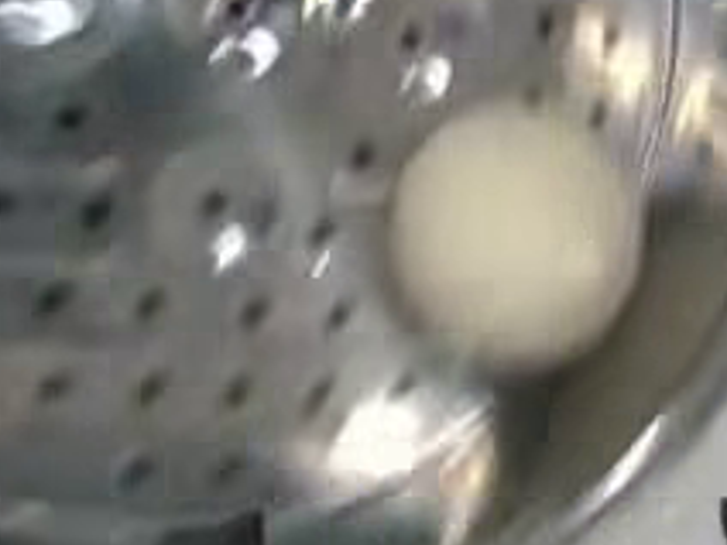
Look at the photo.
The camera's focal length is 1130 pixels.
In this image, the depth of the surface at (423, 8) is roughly 325 millimetres.
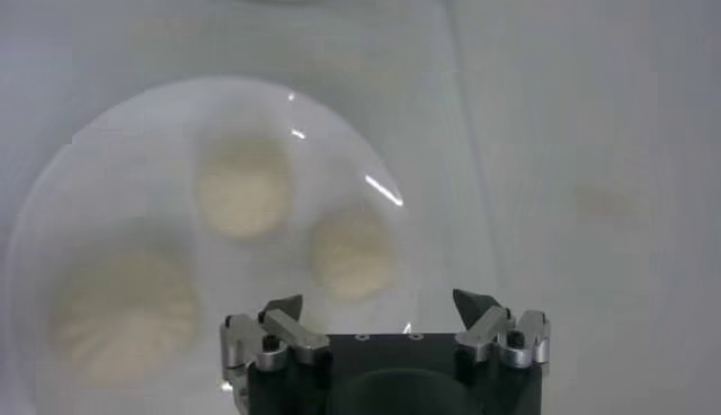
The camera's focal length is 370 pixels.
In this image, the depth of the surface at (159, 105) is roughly 263 millimetres.
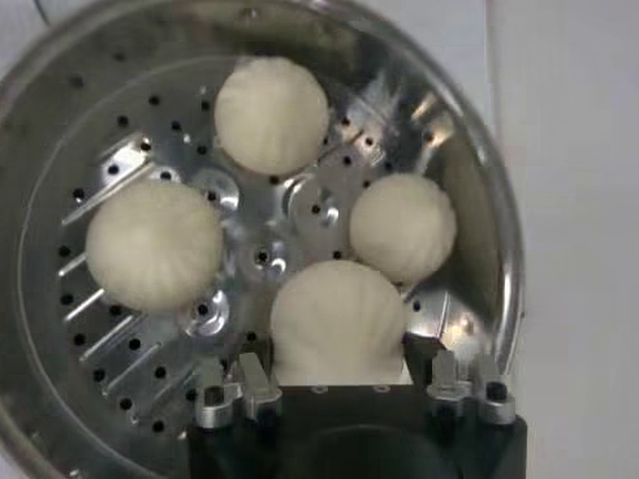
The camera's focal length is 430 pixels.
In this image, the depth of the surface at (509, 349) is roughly 249 millimetres.
